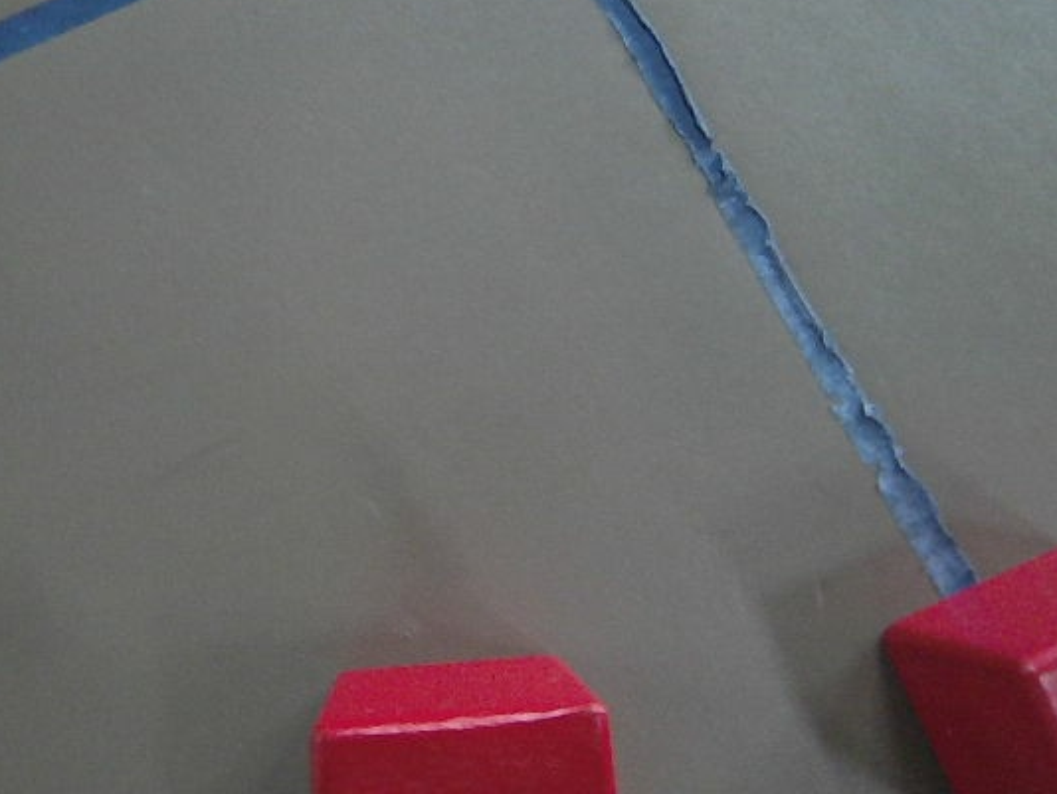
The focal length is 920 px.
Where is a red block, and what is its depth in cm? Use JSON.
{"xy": [499, 725], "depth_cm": 15.4}
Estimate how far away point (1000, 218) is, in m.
0.226
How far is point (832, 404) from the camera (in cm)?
21.7
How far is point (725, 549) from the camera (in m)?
0.210
